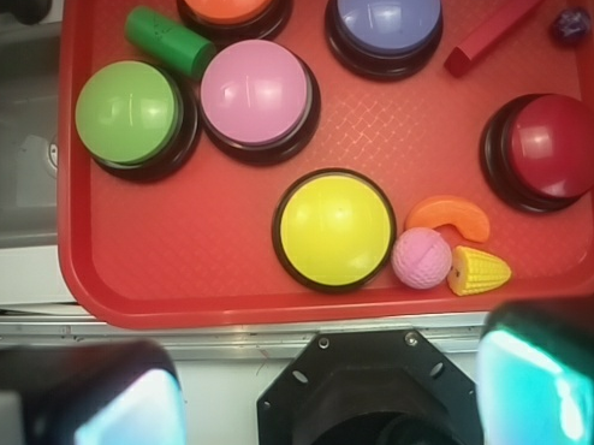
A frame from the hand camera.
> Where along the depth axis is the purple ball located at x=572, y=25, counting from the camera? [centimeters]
28.0 centimeters.
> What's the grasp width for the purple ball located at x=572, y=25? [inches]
1.2 inches, roughly.
